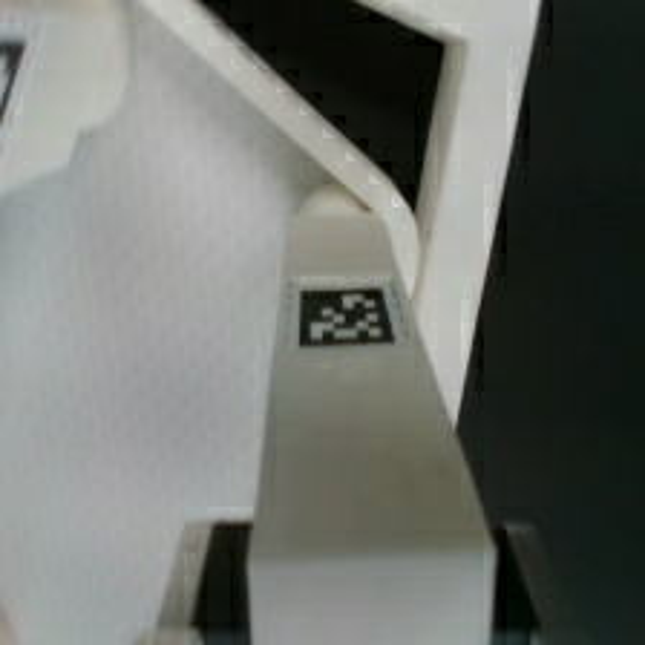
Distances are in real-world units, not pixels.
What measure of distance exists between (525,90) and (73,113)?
0.158 metres

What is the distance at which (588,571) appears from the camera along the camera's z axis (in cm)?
20.7

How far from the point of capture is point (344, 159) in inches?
5.97

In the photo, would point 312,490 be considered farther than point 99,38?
No

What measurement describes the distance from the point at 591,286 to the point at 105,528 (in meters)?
0.212

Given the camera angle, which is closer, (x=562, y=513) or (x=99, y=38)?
(x=99, y=38)

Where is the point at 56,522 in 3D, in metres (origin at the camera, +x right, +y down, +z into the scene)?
(-0.117, 0.050, 0.197)

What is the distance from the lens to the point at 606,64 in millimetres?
171

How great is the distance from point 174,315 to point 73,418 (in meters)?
0.051

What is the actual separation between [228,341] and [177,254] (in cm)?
2.8

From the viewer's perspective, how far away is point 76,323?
183 millimetres

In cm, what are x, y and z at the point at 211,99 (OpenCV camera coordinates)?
(-4.3, -4.6, 16.9)

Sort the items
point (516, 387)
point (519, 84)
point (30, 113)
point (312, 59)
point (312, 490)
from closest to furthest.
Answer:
1. point (312, 490)
2. point (30, 113)
3. point (519, 84)
4. point (312, 59)
5. point (516, 387)

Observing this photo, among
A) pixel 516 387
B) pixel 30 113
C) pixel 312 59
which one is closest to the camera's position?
pixel 30 113

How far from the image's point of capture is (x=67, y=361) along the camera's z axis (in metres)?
0.186

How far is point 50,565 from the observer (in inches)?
7.91

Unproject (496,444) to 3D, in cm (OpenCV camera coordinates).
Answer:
(7.3, 3.1, 19.6)

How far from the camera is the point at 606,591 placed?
20.9 cm

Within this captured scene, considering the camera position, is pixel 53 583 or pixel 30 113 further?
pixel 53 583

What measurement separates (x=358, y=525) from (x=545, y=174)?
0.481 ft

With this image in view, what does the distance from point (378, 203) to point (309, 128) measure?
0.092ft

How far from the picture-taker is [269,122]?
17.0cm

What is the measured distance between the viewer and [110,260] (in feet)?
0.588
